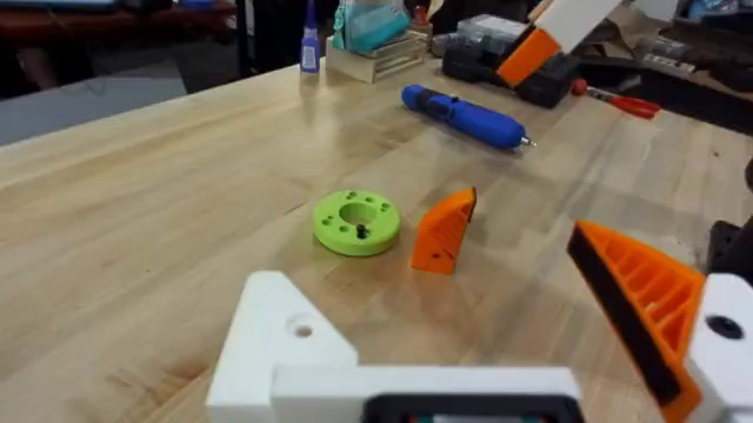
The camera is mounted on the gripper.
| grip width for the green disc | 0.084 m. |
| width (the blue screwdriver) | 0.044 m. |
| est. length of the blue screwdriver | 0.214 m. |
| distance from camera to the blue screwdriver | 0.619 m. |
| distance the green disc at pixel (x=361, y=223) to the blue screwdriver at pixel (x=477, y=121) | 0.277 m. |
